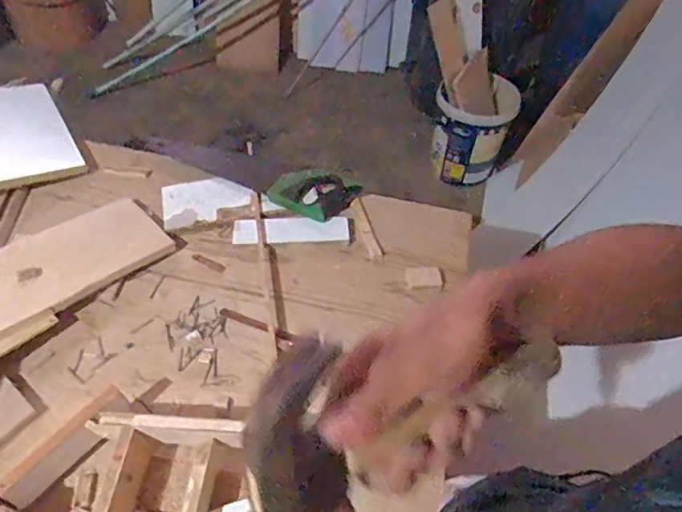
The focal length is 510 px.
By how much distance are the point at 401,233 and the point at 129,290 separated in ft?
1.608

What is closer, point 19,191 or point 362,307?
point 362,307

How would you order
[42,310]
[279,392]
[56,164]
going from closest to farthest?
[279,392], [42,310], [56,164]

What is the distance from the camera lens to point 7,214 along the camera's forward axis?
92.6 cm

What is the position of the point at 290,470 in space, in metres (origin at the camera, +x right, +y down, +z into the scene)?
(-0.024, 0.104, 0.246)

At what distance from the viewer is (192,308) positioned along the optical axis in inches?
32.87

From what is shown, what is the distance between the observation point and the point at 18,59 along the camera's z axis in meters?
2.078

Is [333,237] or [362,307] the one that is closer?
[362,307]

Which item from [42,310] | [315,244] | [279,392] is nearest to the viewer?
[279,392]

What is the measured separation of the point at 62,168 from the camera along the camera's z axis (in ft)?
3.359

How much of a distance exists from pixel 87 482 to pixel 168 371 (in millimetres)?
173

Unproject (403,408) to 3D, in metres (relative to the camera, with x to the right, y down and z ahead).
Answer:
(0.033, 0.082, 0.274)

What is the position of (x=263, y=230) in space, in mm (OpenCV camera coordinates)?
(-142, -46, 931)

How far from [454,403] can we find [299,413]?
0.091 metres

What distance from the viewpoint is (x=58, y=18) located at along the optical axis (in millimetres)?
2117

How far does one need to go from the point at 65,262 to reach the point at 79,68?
176.6 cm

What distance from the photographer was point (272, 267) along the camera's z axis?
2.921ft

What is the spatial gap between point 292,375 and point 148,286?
668 millimetres

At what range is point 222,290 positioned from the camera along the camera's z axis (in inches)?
33.66

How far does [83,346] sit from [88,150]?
1.588 feet

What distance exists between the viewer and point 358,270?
0.899 meters

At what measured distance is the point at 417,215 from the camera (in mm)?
1008

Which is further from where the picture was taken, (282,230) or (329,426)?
(282,230)
